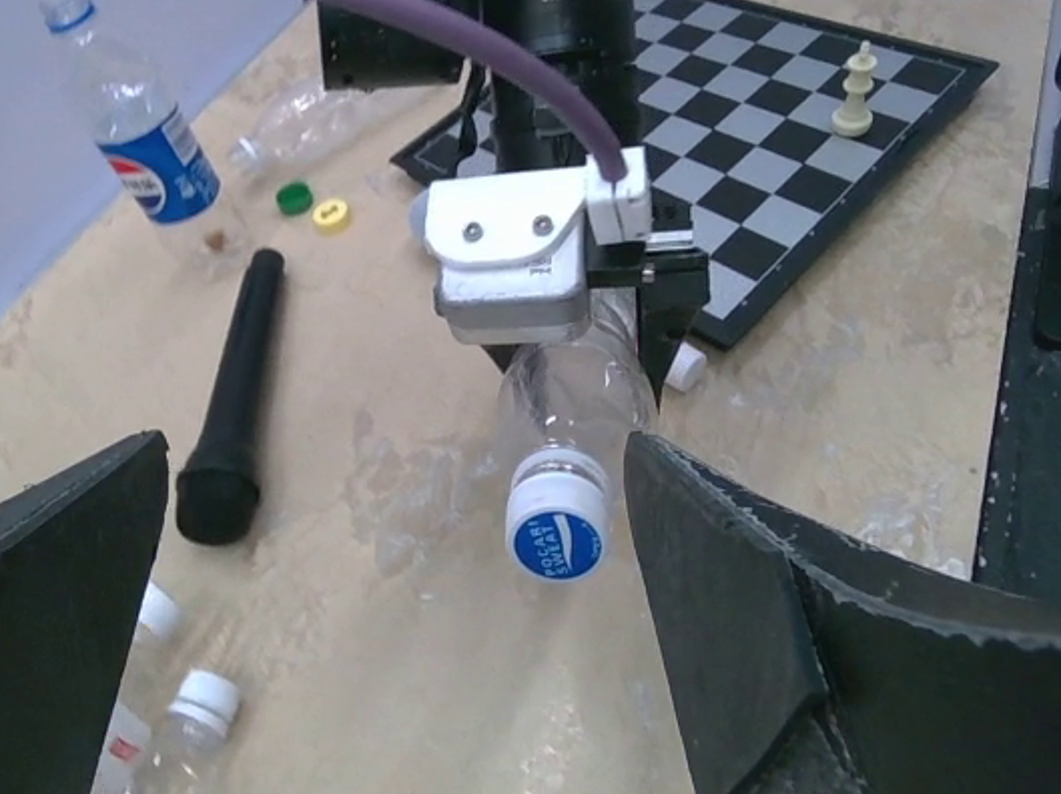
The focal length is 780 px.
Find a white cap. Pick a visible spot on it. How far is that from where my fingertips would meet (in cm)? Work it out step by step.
Where the fingertips would meet: pixel (392, 454), depth ~ 14.8 cm
White cap: pixel (207, 700), depth ~ 37.5 cm
Forward = object depth - fingertip depth = 37.5 - 14.8 = 22.7 cm
Right of the fingertips ~ -10.2 cm
Down from the fingertips ~ 15.7 cm
Total distance = sqrt(forward**2 + right**2 + down**2) = sqrt(22.7**2 + (-10.2)**2 + 15.7**2) = 29.4 cm
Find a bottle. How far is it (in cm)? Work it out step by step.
Pixel: (127, 107)
Opposite edges: (102, 152), (177, 109)
Apparent size = sqrt((177 - 102)**2 + (152 - 109)**2) = 86 px
True size ~ 5.8 cm
Distance from the camera = focal length * true size / apparent size = 780 * 5.8 / 86 = 52.6 cm
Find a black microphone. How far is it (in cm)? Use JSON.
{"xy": [219, 494], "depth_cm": 44.3}
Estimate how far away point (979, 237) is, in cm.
48.0
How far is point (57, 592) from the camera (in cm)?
10.4
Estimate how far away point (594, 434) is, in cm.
25.1
